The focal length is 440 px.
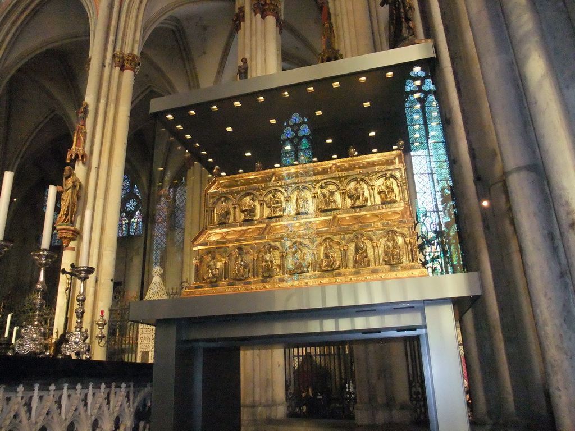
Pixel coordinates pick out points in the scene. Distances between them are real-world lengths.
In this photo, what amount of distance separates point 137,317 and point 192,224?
876 mm

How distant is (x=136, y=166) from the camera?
2112cm

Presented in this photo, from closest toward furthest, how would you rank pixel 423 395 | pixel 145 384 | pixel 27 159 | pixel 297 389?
pixel 145 384 < pixel 423 395 < pixel 297 389 < pixel 27 159

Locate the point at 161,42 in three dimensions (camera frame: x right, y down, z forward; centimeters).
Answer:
(-433, -595, 1510)

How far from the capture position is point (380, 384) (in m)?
6.11

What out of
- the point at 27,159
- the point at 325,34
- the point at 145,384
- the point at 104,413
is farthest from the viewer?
the point at 27,159

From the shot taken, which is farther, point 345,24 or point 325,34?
point 345,24

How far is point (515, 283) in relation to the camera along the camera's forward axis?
102 inches

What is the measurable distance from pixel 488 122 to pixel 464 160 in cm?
30

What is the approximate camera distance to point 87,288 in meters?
8.47

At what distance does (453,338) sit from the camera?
7.28 feet

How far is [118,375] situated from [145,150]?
19.3 metres

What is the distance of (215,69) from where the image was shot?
1488 cm

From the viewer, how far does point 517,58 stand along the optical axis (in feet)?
8.17

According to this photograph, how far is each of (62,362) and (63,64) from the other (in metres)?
16.4

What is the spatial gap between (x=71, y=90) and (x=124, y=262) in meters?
8.75

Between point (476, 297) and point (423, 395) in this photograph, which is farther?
point (423, 395)

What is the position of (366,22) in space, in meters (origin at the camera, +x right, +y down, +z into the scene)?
(1.51, -3.68, 8.35)

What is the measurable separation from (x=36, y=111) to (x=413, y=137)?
61.8 ft

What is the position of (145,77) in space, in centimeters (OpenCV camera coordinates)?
(-532, -516, 1644)

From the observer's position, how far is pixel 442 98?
3.23 metres

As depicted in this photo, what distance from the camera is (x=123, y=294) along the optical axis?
1752cm

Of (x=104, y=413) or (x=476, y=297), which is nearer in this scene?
(x=476, y=297)
